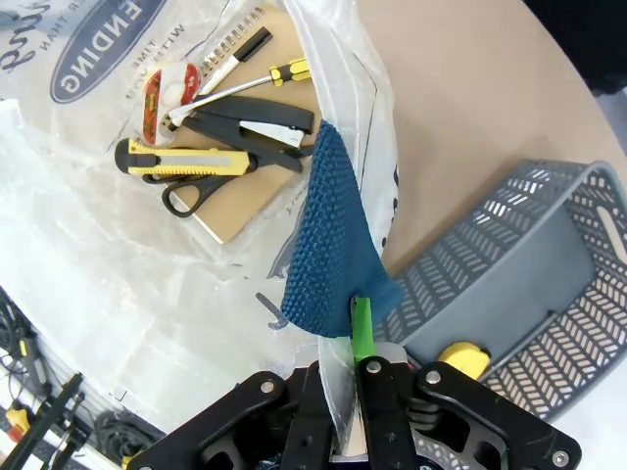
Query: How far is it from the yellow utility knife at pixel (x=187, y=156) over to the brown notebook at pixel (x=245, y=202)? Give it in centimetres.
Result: Going straight from the yellow utility knife at pixel (x=187, y=156) to the brown notebook at pixel (x=245, y=202) covers 7.3 centimetres.
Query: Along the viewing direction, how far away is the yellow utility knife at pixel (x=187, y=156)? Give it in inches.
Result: From the viewpoint of this photo, the yellow utility knife at pixel (x=187, y=156) is 12.1 inches away.
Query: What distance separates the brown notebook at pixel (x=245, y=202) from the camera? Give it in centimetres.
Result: The camera is separated from the brown notebook at pixel (x=245, y=202) by 34.4 centimetres.
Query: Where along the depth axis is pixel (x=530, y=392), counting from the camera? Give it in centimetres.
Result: Looking through the camera, pixel (x=530, y=392) is about 34.3 centimetres away.
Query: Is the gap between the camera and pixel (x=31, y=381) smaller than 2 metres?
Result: Yep.
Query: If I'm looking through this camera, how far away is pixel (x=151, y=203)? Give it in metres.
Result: Pixel (x=151, y=203) has a depth from the camera of 0.368 metres.
